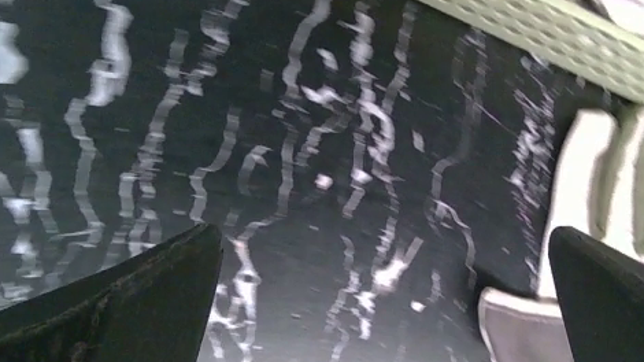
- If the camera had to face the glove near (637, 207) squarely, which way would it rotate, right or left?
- right
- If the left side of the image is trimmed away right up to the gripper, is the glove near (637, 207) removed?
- no
